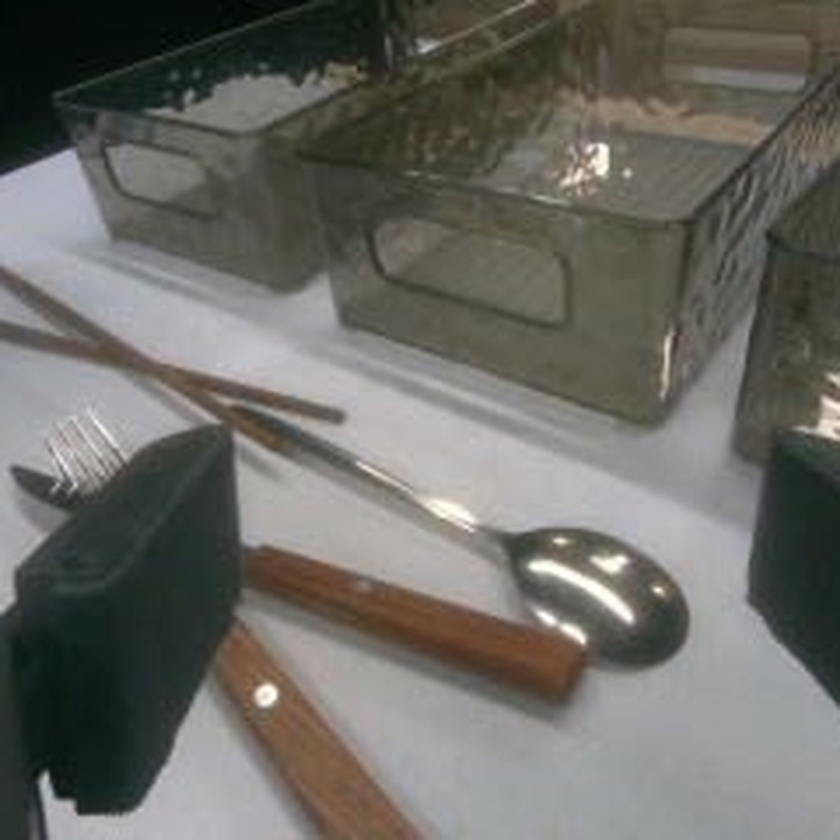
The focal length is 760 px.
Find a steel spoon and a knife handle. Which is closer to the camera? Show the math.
Steel spoon: pixel (600, 589), depth ≈ 21.1 cm
Knife handle: pixel (348, 803), depth ≈ 16.5 cm
Comparison: 16.5 < 21.1
Answer: knife handle
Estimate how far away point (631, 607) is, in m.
0.206
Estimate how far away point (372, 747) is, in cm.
18.5
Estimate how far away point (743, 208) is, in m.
0.248
